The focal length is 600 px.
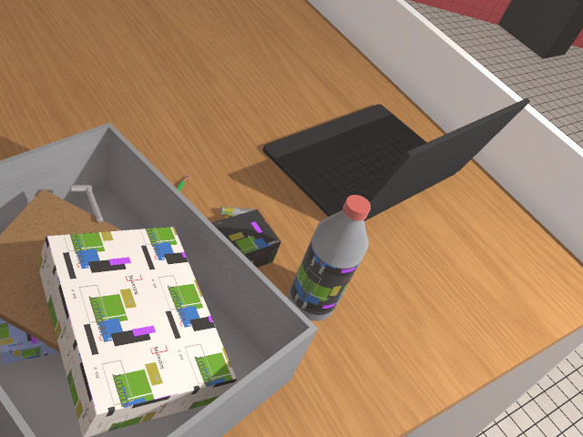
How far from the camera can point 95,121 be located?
97.8cm

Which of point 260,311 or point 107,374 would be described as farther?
point 260,311

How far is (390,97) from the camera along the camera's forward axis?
126.0 cm

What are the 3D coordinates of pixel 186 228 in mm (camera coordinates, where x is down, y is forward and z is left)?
(12, 765, 135)

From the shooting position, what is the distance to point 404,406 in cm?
76.9

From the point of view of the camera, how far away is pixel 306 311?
31.88 inches

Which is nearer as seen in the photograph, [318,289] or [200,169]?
[318,289]

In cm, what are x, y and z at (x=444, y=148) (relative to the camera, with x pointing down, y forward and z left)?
(-10.2, 89.1, -22.6)

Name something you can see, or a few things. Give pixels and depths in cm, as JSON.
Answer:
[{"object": "hex key", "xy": [91, 198], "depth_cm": 75.5}, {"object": "box", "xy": [131, 327], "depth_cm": 62.5}, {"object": "bottle", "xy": [331, 259], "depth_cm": 73.1}, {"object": "laptop", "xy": [373, 151], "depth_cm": 109.6}]

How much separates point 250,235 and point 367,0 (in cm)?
71.9

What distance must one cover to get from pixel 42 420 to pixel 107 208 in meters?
0.319

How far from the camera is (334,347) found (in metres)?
0.802

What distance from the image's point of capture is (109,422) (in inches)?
22.96

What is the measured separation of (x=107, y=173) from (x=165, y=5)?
22.87 inches

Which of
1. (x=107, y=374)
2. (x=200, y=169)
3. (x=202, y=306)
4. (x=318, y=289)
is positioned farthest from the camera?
(x=200, y=169)

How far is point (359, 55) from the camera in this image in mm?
1348

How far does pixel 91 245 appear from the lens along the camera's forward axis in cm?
66.8

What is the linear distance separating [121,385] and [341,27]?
105.3 centimetres
